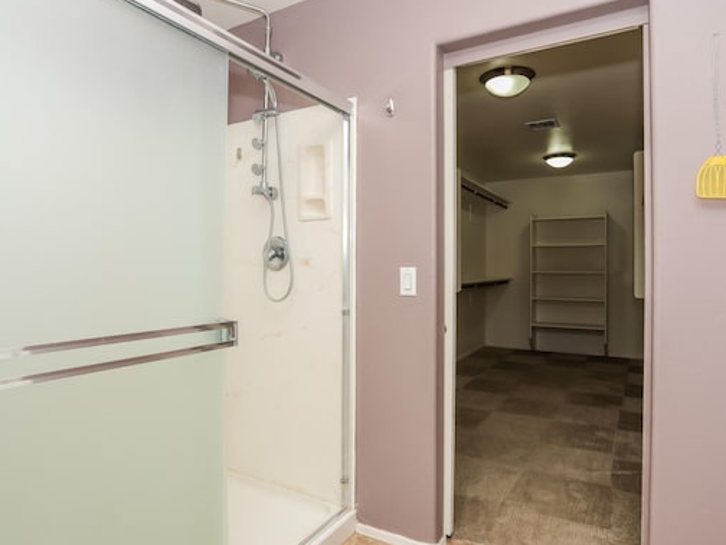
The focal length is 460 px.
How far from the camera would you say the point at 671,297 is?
4.61ft

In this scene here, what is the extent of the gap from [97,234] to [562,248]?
595 centimetres

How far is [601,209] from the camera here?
19.1 feet

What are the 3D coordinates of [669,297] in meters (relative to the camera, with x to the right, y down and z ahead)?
(0.97, 0.08, 1.41)

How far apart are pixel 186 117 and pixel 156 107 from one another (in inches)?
3.3

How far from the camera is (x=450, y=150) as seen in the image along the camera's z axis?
6.35 feet

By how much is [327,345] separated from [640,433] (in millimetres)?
2487

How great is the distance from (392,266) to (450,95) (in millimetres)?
741

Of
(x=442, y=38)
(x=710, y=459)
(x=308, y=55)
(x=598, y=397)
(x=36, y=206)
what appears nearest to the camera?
(x=36, y=206)

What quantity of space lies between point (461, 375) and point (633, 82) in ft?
10.3

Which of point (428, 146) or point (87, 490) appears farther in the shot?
point (428, 146)

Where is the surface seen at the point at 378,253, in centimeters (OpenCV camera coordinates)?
(7, -8, 195)

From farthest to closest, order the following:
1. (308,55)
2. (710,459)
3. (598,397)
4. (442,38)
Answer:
(598,397)
(308,55)
(442,38)
(710,459)

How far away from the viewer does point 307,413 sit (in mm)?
2177

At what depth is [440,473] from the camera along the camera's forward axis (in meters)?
1.86

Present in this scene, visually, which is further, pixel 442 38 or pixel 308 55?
pixel 308 55

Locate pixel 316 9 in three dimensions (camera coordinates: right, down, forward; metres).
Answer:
(-0.21, -1.19, 2.10)

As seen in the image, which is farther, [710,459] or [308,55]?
[308,55]

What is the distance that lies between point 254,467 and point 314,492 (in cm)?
40

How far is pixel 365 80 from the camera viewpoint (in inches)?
77.8

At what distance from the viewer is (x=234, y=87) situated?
1581 mm

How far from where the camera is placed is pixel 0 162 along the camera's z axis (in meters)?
0.99

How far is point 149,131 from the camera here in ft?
4.12
